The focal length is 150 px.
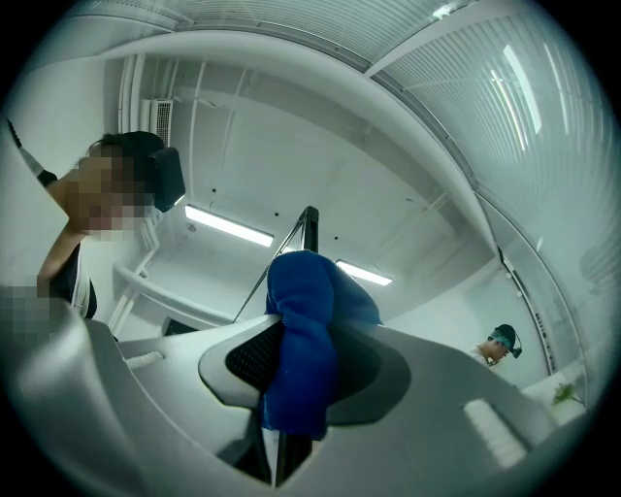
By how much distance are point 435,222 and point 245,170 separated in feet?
8.548

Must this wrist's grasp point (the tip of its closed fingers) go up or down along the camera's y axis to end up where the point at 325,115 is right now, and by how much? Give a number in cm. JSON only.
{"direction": "up", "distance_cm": 121.5}

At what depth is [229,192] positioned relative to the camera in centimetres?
164.9

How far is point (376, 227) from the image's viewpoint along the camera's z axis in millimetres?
1907

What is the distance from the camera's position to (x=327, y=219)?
1881 mm

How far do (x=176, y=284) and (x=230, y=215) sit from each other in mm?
1308

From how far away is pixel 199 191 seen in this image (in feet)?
5.313

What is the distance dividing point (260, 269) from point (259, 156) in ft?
6.094

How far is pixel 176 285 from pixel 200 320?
610 mm

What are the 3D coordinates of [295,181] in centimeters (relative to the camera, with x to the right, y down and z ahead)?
(-15.6, -69.1, 154.2)

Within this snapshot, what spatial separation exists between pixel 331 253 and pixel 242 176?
5.462 ft

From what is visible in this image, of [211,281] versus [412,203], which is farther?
[211,281]

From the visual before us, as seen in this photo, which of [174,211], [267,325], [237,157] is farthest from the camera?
[174,211]

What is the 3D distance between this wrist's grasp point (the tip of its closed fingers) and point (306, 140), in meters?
1.545

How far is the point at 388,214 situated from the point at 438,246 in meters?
1.334

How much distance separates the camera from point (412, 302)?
2.229m

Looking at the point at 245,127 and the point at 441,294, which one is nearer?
the point at 245,127

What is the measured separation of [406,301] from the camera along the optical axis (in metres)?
2.354

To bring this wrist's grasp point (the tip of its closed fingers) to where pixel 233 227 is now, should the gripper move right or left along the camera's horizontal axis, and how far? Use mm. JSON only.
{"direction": "left", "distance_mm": 806}

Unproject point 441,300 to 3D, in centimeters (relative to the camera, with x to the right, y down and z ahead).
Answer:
(210.4, 90.5, 177.3)

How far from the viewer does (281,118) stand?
3.627 feet

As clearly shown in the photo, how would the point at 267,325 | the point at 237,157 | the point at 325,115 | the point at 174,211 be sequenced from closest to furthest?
the point at 267,325 → the point at 325,115 → the point at 237,157 → the point at 174,211

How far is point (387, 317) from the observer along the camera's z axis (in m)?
2.527

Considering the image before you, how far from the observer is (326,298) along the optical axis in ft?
0.302

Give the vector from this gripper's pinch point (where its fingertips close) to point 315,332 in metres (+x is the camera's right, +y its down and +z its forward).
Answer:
(0.011, 0.001, -0.025)

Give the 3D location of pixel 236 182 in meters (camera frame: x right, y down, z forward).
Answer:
(-0.866, -0.728, 1.556)
